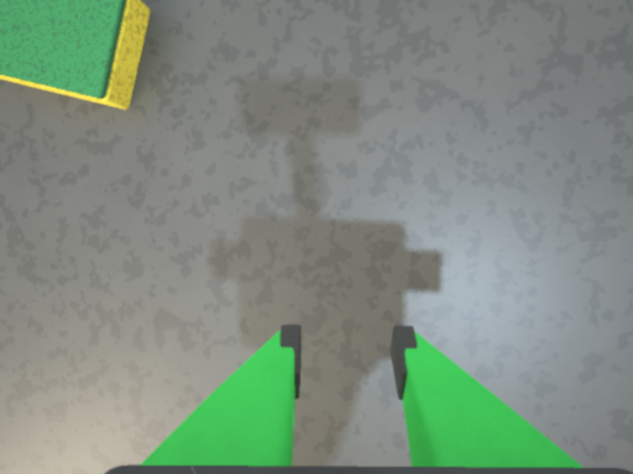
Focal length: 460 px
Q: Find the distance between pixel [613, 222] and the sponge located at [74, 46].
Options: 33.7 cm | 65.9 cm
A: 33.7 cm
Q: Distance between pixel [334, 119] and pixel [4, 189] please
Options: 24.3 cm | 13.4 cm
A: 24.3 cm
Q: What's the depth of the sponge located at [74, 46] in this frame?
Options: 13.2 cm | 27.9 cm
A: 27.9 cm
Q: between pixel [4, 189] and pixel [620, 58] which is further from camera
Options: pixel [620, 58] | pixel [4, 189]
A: pixel [4, 189]
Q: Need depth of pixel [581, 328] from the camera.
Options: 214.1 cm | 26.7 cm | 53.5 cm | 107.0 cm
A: 26.7 cm
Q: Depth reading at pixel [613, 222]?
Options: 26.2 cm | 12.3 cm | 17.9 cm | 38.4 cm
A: 26.2 cm
